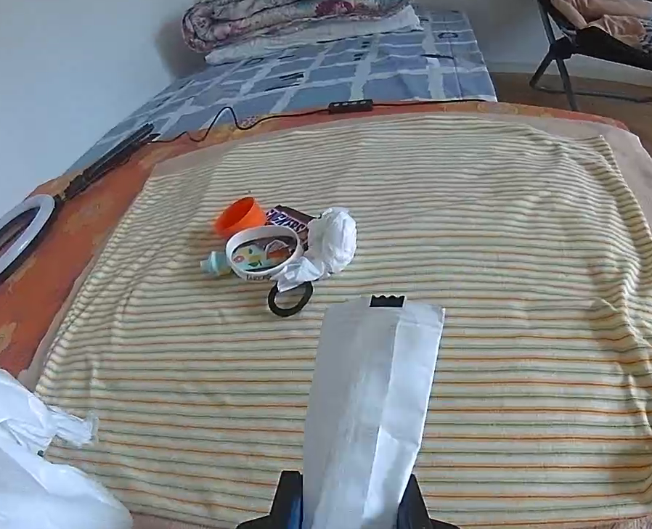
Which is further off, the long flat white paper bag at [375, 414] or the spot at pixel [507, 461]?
The spot at pixel [507, 461].

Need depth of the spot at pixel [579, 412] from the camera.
231 mm.

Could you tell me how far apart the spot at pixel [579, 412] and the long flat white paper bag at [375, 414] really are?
197 mm.

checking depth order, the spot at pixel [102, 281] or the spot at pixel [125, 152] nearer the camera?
The spot at pixel [102, 281].

